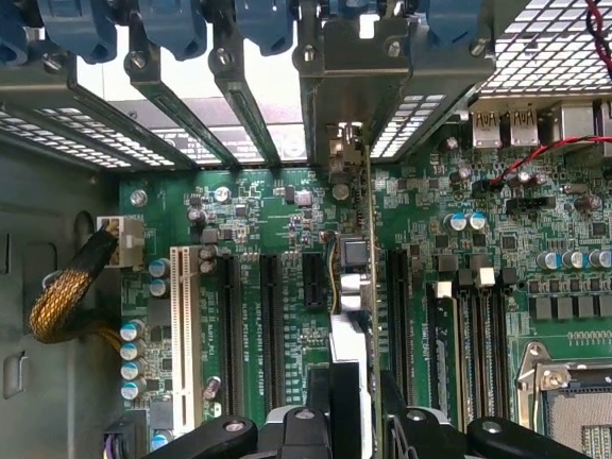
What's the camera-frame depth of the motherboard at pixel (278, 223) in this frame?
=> ~20.9 cm
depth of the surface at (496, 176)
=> ~19.2 cm
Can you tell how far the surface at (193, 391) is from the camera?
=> ~19.6 cm
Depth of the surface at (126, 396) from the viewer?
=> ~19.9 cm
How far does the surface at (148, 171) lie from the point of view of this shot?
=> ~21.0 cm
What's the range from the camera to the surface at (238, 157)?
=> ~19.8 cm
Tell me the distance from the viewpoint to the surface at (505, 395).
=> ~20.0 cm
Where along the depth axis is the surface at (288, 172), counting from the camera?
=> ~21.0 cm
